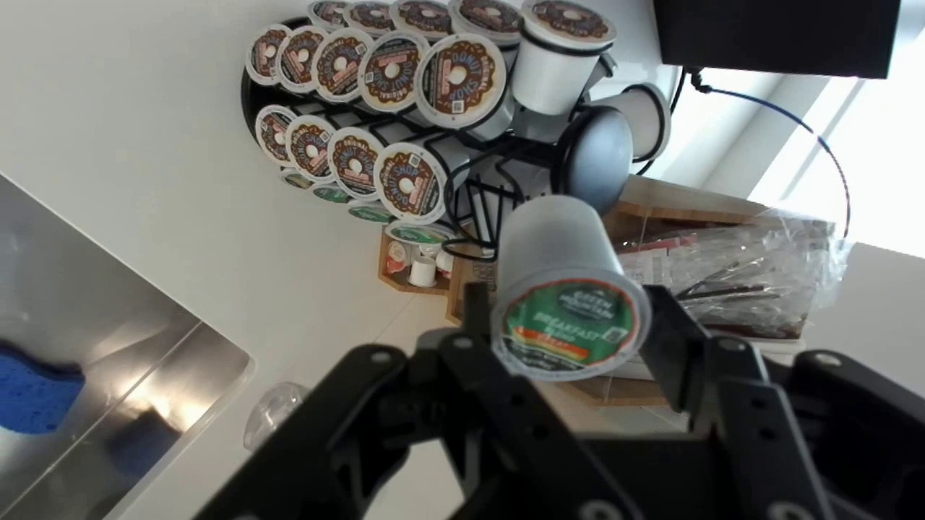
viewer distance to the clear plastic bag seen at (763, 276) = 0.429m
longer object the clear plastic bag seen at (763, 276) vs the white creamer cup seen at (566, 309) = the clear plastic bag
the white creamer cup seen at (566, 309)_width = 0.039m
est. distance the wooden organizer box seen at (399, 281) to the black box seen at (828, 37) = 0.640m
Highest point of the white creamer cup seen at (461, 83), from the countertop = 0.307m
